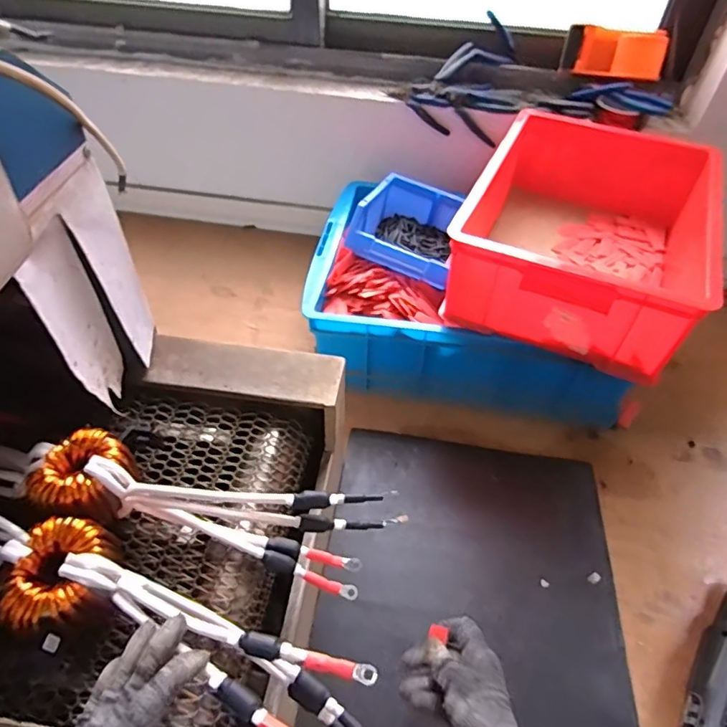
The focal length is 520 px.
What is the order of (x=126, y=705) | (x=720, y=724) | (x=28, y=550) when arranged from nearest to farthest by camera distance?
(x=126, y=705) < (x=28, y=550) < (x=720, y=724)

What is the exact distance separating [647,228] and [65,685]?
0.943 m

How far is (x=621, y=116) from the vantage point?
0.842 m

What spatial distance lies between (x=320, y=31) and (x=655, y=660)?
3.502 ft

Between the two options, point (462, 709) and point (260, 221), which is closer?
point (462, 709)

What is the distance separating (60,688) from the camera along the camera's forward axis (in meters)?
0.394

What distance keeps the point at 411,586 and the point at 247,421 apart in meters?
0.296

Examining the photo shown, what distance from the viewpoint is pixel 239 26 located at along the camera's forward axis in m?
0.927

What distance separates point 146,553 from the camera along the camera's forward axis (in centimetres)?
46.8

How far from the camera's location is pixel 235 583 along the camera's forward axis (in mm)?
458

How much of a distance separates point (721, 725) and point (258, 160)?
108.3 cm

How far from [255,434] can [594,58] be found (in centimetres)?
82.3

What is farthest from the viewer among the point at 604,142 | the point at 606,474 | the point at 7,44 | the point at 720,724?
the point at 7,44

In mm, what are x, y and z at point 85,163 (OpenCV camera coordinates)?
(-243, -174, 458)

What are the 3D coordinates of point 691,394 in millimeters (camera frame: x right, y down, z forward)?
(532, 51, 849)

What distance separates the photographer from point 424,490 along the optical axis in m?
0.737

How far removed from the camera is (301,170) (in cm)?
106.4

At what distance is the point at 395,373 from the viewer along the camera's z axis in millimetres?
785

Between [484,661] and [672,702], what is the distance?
26.4 cm

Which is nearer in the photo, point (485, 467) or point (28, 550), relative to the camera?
point (28, 550)

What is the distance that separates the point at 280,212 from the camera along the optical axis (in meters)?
1.124

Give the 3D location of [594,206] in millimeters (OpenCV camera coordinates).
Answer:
(392, -268, 890)

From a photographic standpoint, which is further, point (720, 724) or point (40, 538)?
point (720, 724)
